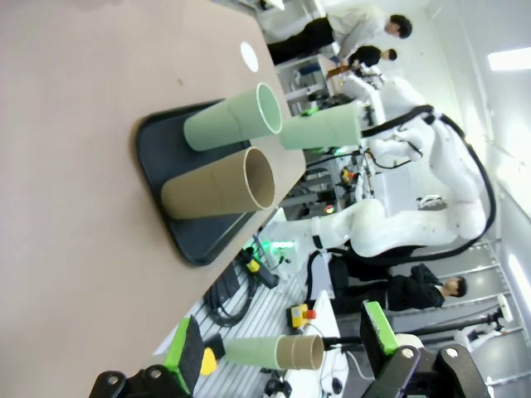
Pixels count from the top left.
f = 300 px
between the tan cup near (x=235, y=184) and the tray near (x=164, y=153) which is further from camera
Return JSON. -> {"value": "tray"}
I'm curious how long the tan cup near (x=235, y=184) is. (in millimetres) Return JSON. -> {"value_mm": 164}
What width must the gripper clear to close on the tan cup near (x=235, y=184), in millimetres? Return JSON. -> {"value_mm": 70}
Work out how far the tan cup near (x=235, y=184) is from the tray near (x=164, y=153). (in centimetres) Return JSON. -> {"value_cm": 15.6}
